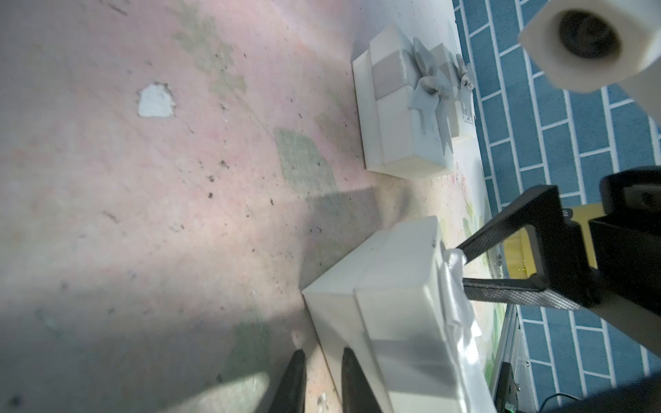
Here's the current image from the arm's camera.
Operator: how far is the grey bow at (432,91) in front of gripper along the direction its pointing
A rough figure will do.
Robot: 10 centimetres
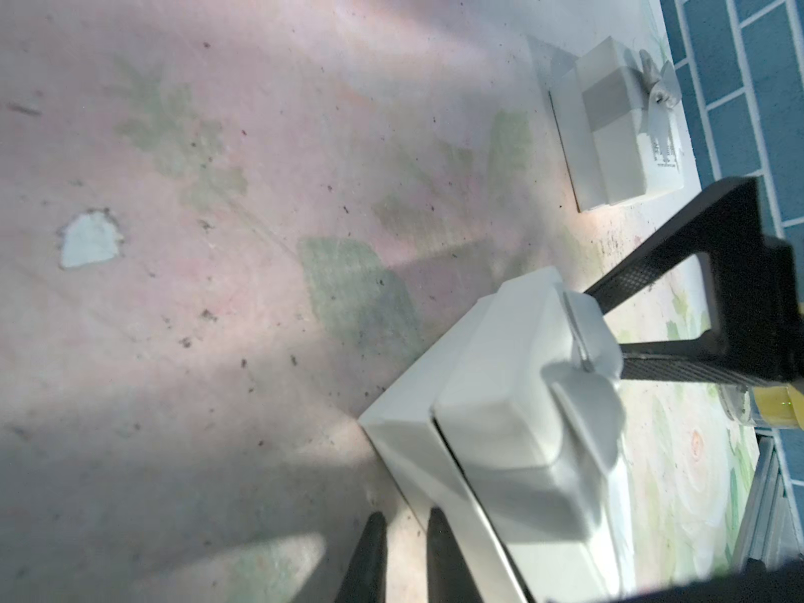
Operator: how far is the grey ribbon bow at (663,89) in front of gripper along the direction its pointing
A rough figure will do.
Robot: 15 centimetres
